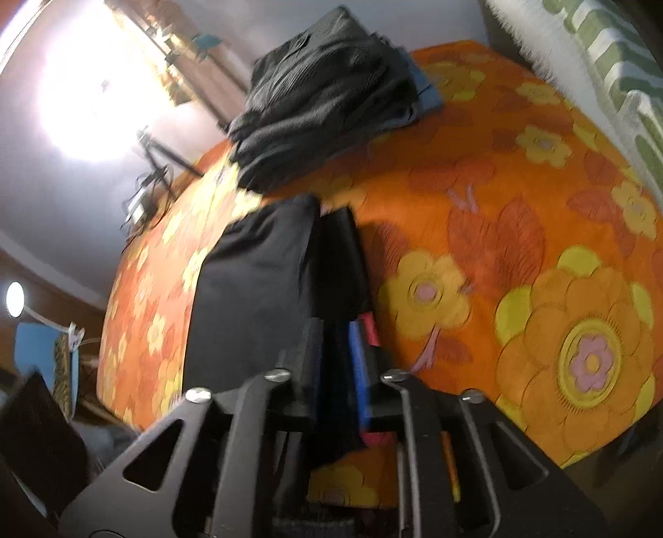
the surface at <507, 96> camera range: 8.6 inches
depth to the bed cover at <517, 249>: 6.2 inches
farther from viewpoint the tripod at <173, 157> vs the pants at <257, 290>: the tripod
